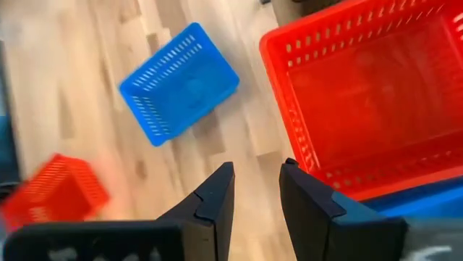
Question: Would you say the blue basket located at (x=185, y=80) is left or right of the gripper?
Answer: Left.

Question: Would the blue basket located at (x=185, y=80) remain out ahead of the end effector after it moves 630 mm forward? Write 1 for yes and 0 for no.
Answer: 0

